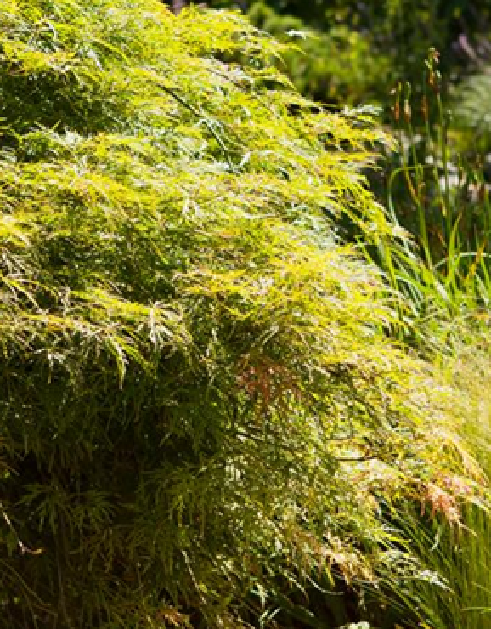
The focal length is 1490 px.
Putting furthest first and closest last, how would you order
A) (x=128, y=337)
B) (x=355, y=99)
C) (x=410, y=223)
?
(x=355, y=99)
(x=410, y=223)
(x=128, y=337)

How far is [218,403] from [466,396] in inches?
35.5

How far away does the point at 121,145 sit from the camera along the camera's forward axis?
286cm

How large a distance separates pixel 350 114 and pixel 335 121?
15 cm

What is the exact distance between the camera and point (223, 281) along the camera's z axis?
2.58 meters

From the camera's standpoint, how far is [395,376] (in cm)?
292

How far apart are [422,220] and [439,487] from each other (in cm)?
134

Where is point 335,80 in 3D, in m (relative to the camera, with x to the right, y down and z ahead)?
(0.58, -1.51, 9.60)

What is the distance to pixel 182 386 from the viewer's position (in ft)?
8.72

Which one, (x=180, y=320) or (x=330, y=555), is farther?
(x=330, y=555)

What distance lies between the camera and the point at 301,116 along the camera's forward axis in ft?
11.0

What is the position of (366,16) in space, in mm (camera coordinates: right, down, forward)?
(894, -2207, 10968)

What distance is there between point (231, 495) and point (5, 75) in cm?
93

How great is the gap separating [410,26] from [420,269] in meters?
6.86

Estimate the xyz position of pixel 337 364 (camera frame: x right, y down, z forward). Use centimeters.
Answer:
(17, 9, 275)

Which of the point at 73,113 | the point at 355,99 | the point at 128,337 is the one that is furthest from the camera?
the point at 355,99

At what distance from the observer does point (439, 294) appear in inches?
154

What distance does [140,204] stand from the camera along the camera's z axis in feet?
8.61

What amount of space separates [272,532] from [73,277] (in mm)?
733

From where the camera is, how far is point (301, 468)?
9.35 ft

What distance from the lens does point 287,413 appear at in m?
2.75

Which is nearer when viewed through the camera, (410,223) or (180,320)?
(180,320)

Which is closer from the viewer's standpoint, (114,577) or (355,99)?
(114,577)
